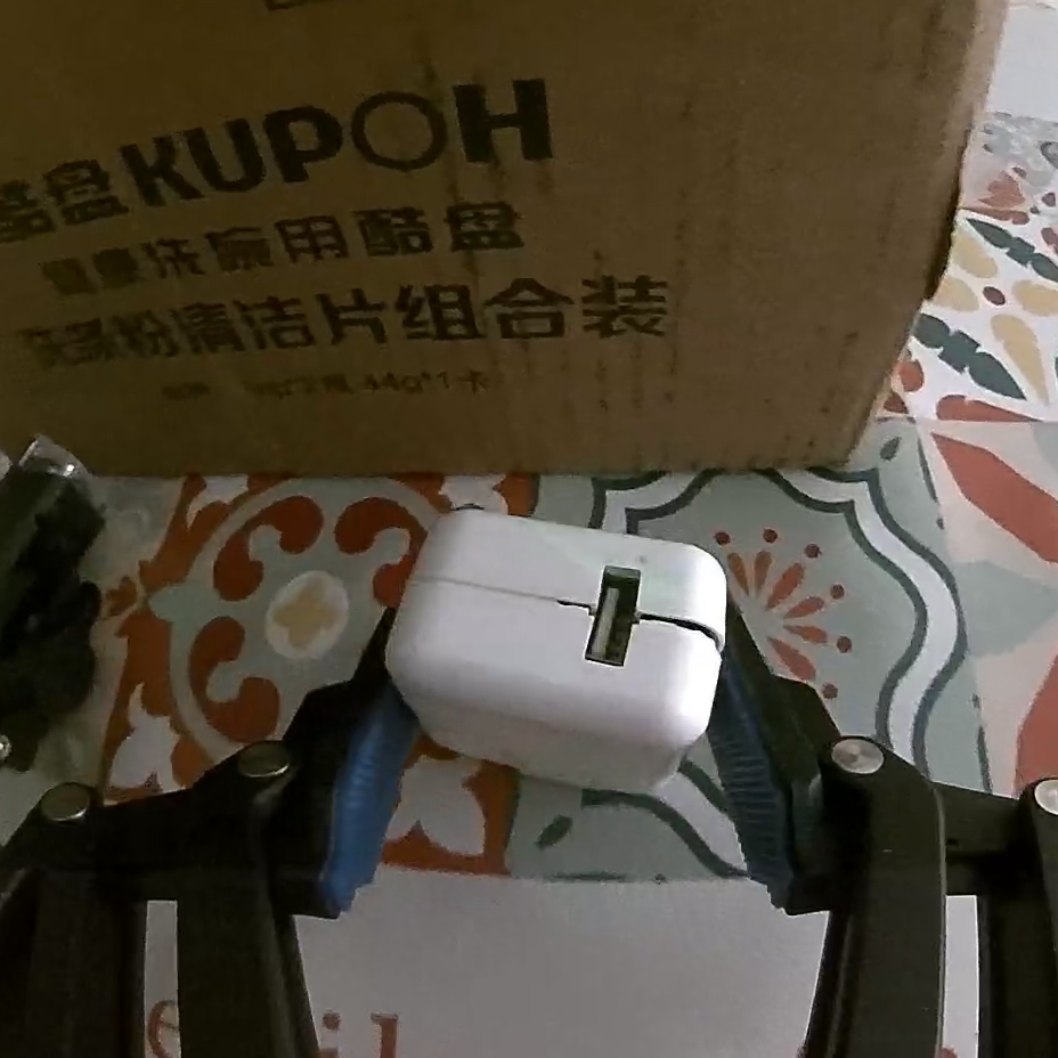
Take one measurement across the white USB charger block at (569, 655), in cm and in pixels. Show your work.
Actual span ≈ 4.4 cm
Endpoints: (394, 626), (718, 680)
Apparent span = √((718 - 394)² + (680 - 626)²) = 328 px
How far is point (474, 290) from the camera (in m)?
0.106
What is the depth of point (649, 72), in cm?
7.5
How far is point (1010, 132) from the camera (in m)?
0.244
